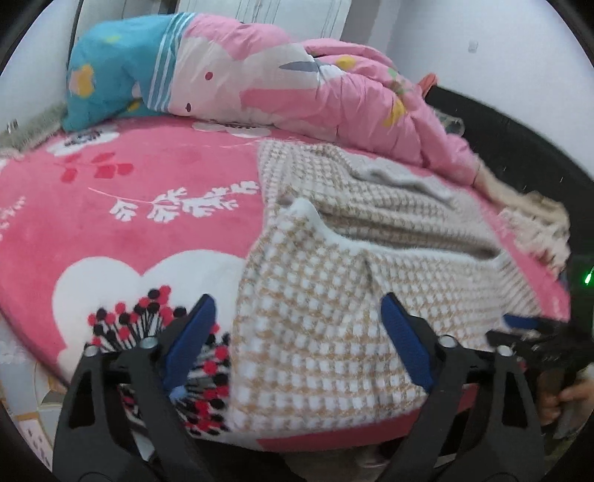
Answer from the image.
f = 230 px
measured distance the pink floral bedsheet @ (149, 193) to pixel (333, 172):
237 millimeters.
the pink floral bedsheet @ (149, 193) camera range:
234 millimeters.
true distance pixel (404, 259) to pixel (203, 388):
202 millimeters.
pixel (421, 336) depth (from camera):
74 millimeters.
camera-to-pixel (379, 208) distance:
250 millimeters.
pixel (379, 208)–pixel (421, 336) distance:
194 millimeters.
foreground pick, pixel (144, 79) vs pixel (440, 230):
Pixel (440, 230).
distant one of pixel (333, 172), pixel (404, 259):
Pixel (333, 172).
